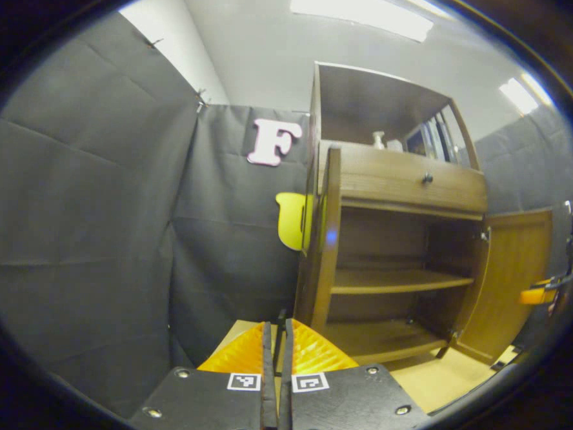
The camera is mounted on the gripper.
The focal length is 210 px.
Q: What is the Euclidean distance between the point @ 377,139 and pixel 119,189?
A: Estimated: 1081 millimetres.
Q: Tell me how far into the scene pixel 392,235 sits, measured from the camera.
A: Roughly 813 millimetres from the viewpoint.
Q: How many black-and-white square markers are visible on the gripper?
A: Two markers
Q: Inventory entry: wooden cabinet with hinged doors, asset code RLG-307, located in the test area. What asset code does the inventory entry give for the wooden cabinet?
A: The asset code given for the wooden cabinet is RLG-307.
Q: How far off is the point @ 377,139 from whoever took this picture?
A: It's 739 millimetres away.
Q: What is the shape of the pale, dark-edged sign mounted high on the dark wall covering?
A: It is shaped like the capital letter F.
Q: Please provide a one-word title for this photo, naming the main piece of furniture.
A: Cabinet
